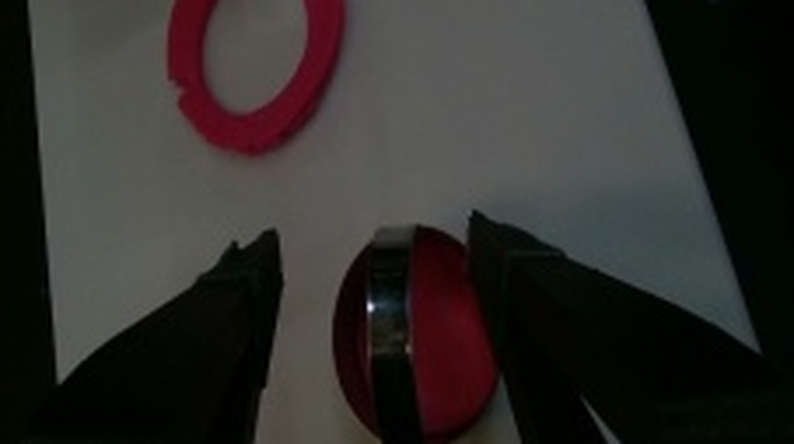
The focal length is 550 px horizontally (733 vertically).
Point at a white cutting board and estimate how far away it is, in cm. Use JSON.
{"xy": [501, 61], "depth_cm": 21.4}
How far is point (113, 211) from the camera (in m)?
0.257
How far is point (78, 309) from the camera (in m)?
0.255
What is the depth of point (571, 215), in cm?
19.8
